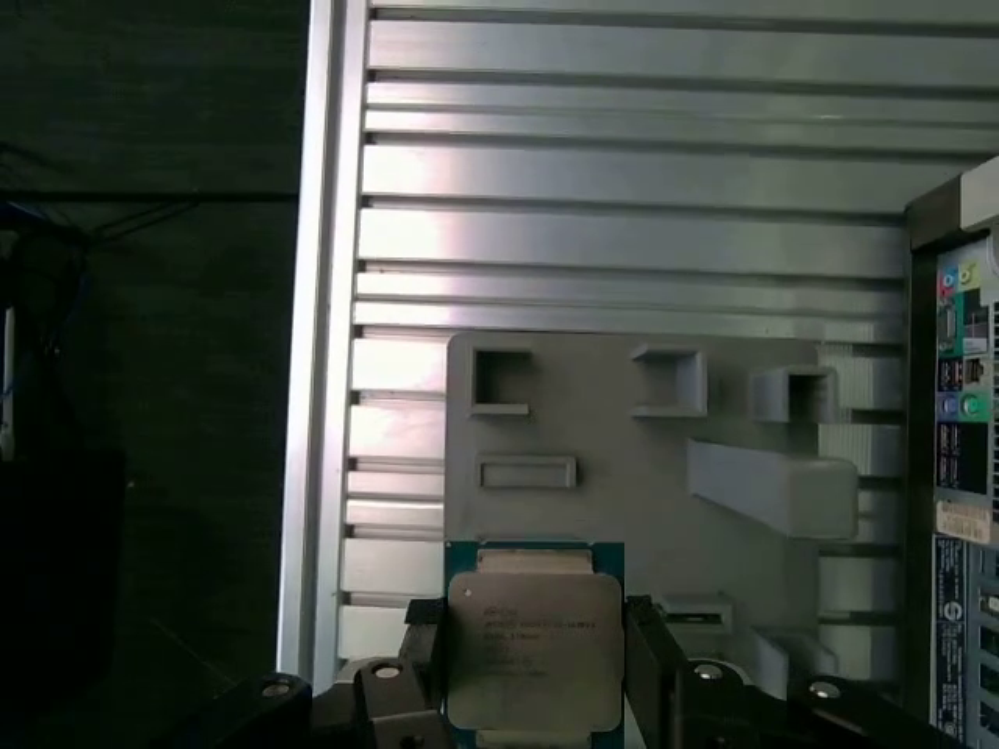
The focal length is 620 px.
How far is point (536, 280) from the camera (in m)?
0.375
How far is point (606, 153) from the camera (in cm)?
37.7
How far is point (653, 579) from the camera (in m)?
0.357
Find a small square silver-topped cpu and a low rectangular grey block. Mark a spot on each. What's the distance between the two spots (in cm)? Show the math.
Small square silver-topped cpu: pixel (536, 638), depth ≈ 15.0 cm
Low rectangular grey block: pixel (803, 495), depth ≈ 22.1 cm
Difference across the image ≈ 10.3 cm
Depth difference = 22.1 - 15.0 = 7.1 cm
Distance = √(difference across the image² + depth difference²) = √(10.3² + 7.1²) = 12.5 cm
